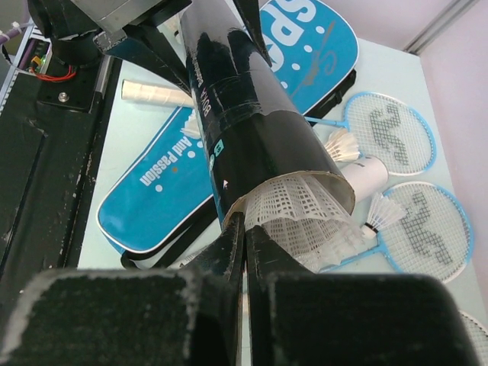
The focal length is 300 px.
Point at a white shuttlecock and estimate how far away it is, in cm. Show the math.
Pixel: (385, 211)
Endpoints: (371, 203), (387, 226)
Apparent size = √((387 - 371)² + (226 - 203)²) = 28 px
Actual size ≈ 4.5 cm
Depth = focal length × actual size / apparent size = 300 × 4.5 / 28 = 48.2 cm
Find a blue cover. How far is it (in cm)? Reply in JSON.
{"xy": [313, 45], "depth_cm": 64.8}
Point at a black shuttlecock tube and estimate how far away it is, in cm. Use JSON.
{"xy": [258, 140], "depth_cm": 14.2}
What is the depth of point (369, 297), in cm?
3.2
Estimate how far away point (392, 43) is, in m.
0.816
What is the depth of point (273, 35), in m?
0.622
